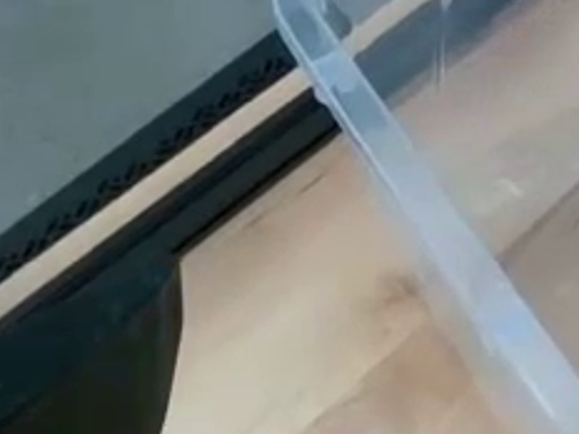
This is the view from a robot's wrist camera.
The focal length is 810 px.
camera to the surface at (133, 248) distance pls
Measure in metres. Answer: 0.360 metres.
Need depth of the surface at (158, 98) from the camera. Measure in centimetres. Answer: 144.5 centimetres.
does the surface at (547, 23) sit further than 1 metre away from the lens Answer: No.
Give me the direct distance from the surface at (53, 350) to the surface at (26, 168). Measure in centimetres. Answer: 140.6 centimetres.
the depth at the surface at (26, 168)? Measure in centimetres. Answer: 141.3 centimetres.
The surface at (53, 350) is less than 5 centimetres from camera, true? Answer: No.
